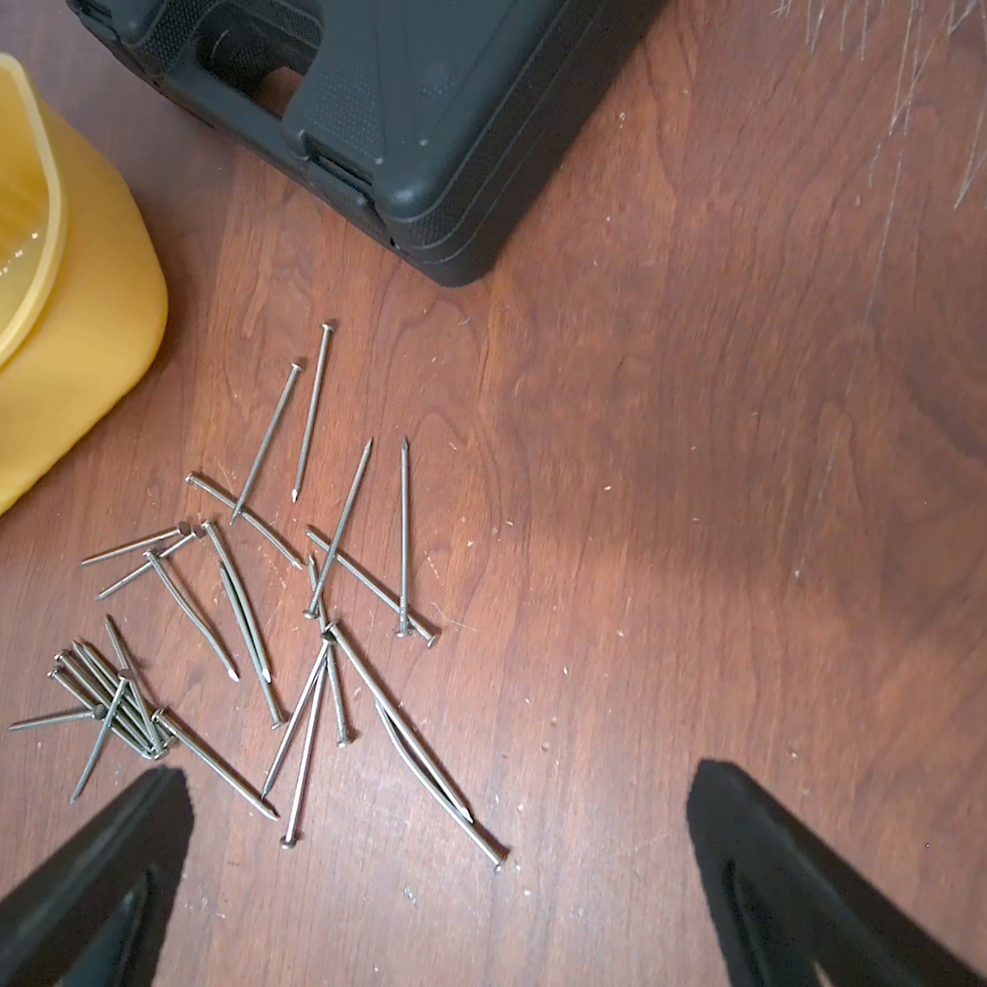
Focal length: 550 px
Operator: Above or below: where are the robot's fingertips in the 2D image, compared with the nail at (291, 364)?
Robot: The robot's fingertips appear below the nail at (291, 364) in the 2D image.
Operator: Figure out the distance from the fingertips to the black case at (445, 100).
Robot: Roughly 17.2 centimetres.
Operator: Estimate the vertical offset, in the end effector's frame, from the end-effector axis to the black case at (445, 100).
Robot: It's 11.0 centimetres up in the gripper's frame.
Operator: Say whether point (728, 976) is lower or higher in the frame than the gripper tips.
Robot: In the frame, point (728, 976) appears lower than the gripper tips.
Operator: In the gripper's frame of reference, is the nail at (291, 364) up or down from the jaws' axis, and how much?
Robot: You'd move 2.1 centimetres up.
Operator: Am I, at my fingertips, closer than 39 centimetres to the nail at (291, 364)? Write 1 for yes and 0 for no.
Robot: 1
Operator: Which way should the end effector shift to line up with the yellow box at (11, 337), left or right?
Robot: For the yellow box at (11, 337), it's left.
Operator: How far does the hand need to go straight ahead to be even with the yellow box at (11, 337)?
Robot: Still 14.7 centimetres.
